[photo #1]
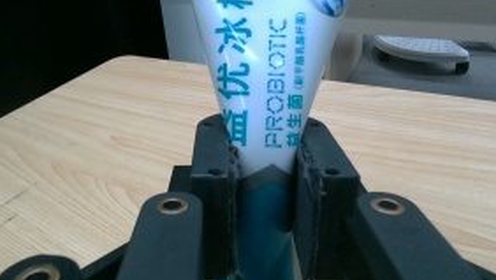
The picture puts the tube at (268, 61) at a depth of 8.3 cm.
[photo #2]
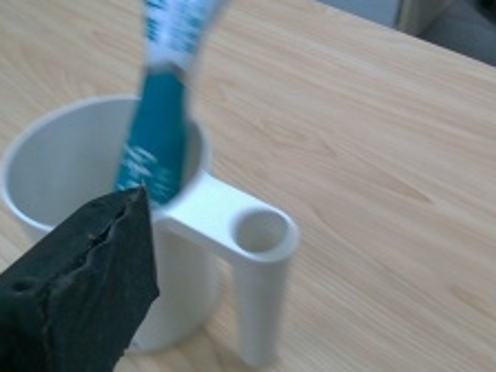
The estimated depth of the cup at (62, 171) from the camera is 21.7 cm.
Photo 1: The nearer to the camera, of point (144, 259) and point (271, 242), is point (144, 259).
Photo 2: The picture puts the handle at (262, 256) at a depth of 15.8 cm.
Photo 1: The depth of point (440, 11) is 118.1 cm.
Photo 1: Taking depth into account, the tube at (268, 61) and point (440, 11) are 129.9 cm apart.
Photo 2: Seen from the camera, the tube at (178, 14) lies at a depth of 15.5 cm.
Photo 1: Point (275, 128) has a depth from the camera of 8.9 cm.
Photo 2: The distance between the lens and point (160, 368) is 23.1 cm.
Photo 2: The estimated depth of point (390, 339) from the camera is 23.5 cm.
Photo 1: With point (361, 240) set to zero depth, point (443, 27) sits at 113.0 cm.
